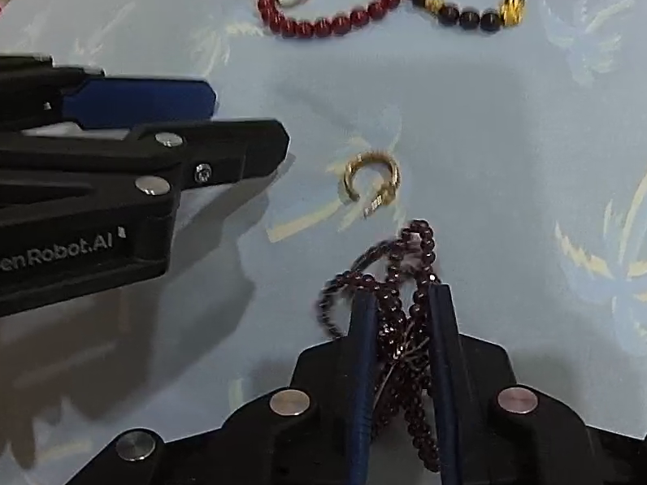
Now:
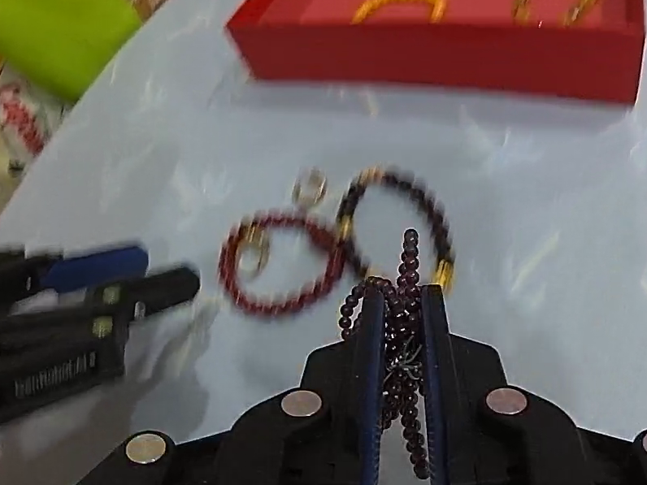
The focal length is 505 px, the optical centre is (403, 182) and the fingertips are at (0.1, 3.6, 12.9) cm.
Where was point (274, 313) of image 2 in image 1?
[316, 32]
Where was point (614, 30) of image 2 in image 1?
out of view
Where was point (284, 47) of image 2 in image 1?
out of view
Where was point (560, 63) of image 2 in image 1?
out of view
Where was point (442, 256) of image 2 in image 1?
out of view
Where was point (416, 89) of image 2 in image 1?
out of view
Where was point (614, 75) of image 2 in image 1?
out of view
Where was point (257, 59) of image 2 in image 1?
out of view
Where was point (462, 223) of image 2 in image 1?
out of view
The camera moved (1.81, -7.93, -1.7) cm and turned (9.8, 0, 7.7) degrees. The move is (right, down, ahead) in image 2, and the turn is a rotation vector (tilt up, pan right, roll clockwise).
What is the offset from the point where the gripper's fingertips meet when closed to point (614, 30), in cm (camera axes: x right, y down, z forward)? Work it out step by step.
Match in image 1: out of view, so can't triangulate
Depth by eye ~ 20.4 cm
Right of the camera ~ 9.4 cm
Down from the camera ~ -6.8 cm
From the fingertips = (right, down, depth) - fingertips = (9.4, -6.8, 20.4) - (0.1, 3.6, 12.9) = (9.3, -10.4, 7.5) cm
Between the fingers? no
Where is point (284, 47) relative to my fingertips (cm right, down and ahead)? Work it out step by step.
Match in image 1: out of view, so can't triangulate
Depth by eye ~ 28.4 cm
Right of the camera ~ -7.0 cm
Down from the camera ~ -7.9 cm
From the fingertips = (right, down, depth) - fingertips = (-7.0, -7.9, 28.4) - (0.1, 3.6, 12.9) = (-7.1, -11.5, 15.5) cm
Between the fingers? no
